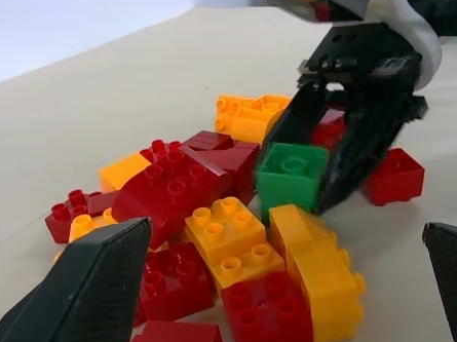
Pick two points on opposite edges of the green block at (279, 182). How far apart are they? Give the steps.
Physical size ≈ 3.4 cm
Opposite edges: (255, 181), (320, 184)
Size in the image = √((320 - 255)² + (184 - 181)²) = 65 px
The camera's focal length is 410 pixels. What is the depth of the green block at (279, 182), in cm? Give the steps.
Depth = focal length × physical size / size in the image = 410 × 3.4 / 65 = 21.4 cm
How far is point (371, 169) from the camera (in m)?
0.21
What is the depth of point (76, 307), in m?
0.06
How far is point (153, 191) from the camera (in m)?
0.20
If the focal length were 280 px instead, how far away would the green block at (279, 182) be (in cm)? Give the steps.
Depth = focal length × physical size / size in the image = 280 × 3.4 / 65 = 14.6 cm
